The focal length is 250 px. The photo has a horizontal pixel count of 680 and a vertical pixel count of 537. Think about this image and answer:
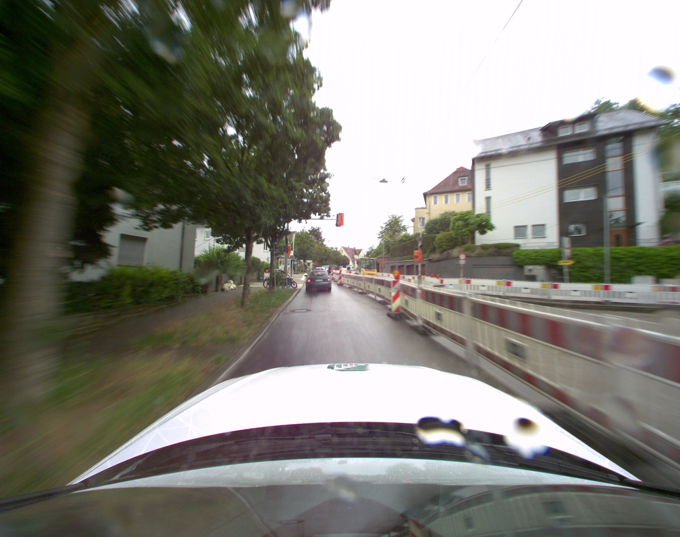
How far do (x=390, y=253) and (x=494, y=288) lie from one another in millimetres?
19825

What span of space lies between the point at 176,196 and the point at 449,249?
64.2 feet

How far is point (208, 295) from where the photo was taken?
13.3 meters

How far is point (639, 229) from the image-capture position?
16380 mm

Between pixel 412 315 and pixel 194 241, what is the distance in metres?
13.2

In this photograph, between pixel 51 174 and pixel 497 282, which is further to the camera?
pixel 497 282

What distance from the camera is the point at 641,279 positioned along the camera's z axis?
46.2 feet

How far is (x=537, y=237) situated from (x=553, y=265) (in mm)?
3793

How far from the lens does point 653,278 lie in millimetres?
13918

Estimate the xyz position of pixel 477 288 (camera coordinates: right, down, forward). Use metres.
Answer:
(9.25, 1.50, 17.75)

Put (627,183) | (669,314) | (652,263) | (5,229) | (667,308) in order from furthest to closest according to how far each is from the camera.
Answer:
(627,183), (652,263), (667,308), (669,314), (5,229)

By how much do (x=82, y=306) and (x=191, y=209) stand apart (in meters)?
3.63

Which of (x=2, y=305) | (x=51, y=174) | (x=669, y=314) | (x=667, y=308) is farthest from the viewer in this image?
(x=667, y=308)

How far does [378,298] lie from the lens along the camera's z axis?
12405mm

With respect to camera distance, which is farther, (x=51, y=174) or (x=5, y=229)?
(x=5, y=229)

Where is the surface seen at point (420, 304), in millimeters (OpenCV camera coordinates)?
(1874, 927, 6310)

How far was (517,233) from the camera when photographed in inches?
899

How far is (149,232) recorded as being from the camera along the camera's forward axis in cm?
1229

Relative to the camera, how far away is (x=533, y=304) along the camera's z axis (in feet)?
9.08

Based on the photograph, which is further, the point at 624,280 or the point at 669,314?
the point at 624,280

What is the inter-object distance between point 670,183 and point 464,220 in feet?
44.4

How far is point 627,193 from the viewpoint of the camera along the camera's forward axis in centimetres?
1672

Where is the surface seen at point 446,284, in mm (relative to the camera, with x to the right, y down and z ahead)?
(7166, 1193, 18012)
